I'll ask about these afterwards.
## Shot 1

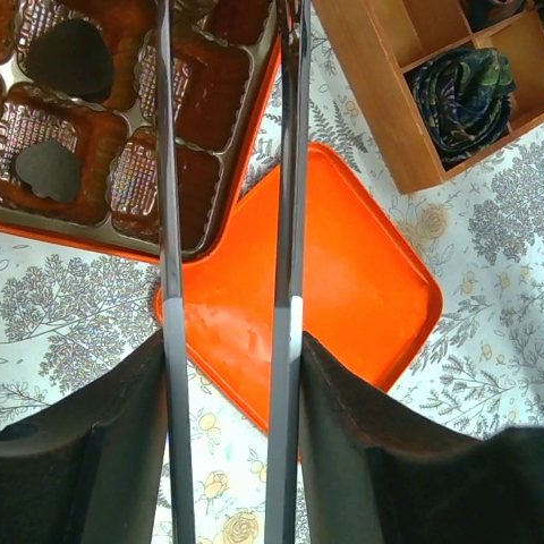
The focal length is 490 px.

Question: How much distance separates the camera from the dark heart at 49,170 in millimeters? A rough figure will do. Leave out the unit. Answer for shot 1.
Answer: 186

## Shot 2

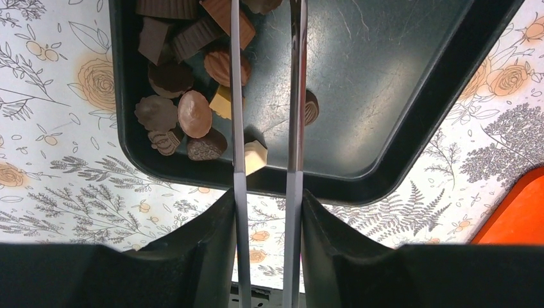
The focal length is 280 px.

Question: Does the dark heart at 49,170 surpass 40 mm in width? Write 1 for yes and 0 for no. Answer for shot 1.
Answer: 0

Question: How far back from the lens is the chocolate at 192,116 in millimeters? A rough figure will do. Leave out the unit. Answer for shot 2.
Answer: 204

